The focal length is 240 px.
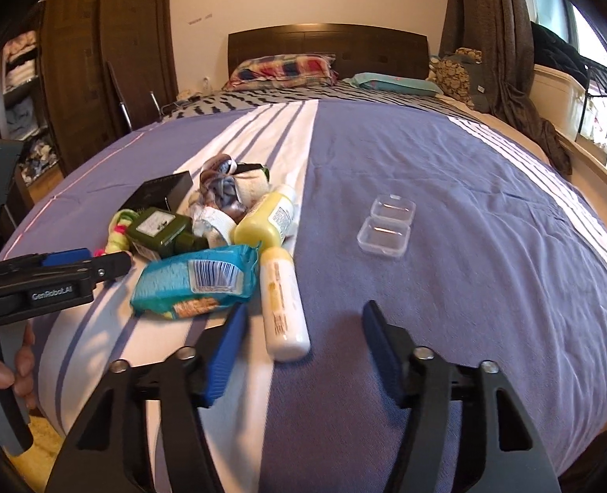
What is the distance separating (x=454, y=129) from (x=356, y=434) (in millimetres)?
692

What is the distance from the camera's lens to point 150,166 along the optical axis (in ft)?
1.137

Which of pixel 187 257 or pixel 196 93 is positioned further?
pixel 196 93

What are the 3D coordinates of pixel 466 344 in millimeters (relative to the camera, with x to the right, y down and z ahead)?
(87, 52, 99)

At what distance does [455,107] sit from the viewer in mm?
922

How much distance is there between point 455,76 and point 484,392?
1688mm

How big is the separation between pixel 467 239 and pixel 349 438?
162 mm

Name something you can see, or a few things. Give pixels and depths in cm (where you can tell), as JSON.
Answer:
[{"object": "wardrobe", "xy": [88, 69]}, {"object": "blue wipes packet", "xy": [194, 280], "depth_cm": 12.4}, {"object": "yellow bottle", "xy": [268, 221], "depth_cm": 15.0}, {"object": "clear plastic double case", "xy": [385, 227]}, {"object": "blue bedspread", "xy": [460, 186], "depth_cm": 23.5}, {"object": "white tube", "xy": [284, 304], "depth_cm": 10.9}]

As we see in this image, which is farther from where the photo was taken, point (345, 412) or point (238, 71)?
point (238, 71)

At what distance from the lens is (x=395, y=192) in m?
0.219

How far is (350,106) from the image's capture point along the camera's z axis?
596mm

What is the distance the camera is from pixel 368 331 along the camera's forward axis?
105mm

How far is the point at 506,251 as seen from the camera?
146 millimetres

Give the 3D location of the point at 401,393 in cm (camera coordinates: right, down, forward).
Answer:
(3.1, 4.6, 6.1)

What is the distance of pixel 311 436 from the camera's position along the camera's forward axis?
78 millimetres

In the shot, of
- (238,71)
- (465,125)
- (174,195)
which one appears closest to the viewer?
(174,195)

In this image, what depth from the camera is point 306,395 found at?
9.2 cm

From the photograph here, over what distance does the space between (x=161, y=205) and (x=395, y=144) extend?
1.103 ft
